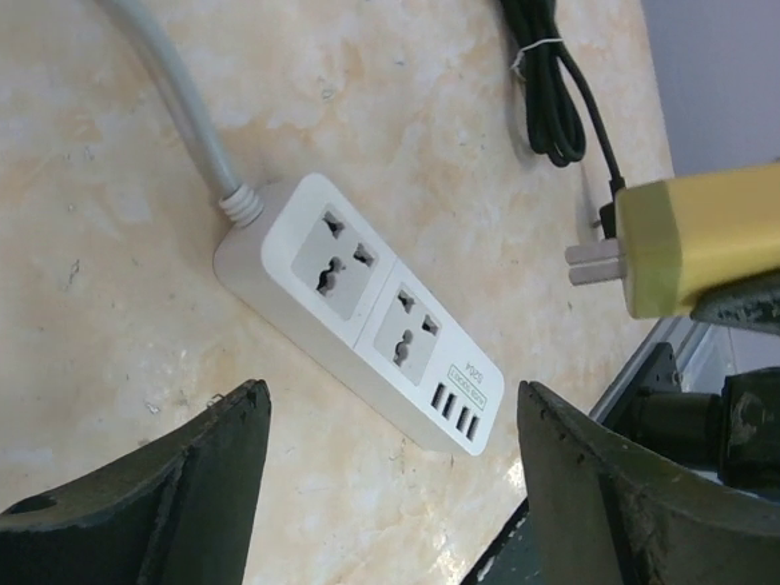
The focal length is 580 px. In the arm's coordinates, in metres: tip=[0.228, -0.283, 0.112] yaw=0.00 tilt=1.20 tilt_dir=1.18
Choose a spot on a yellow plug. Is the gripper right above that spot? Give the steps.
Yellow plug: at (711, 227)
Going straight down, the gripper lands at: (215, 402)
Offset right in the image ≈ 0.050 m
Offset up in the image ≈ 0.041 m
Image right, in the arm's axes = (cos(yaw), sin(yaw)) = (cos(0.00), sin(0.00)) = (1.000, 0.000)
Image up, in the arm's axes = (-sin(yaw), cos(yaw)) = (0.000, 1.000)
Move = offset right × image right + offset up × image up = 0.050 × (1.000, 0.000) + 0.041 × (0.000, 1.000) = (0.050, 0.041) m
Goal = tip + move = (0.228, -0.283) + (0.050, 0.041) = (0.278, -0.242) m
Length of the move = √(0.050² + 0.041²) = 0.065 m
Lined up (within 0.02 m)? 0.065 ≥ 0.02, so no
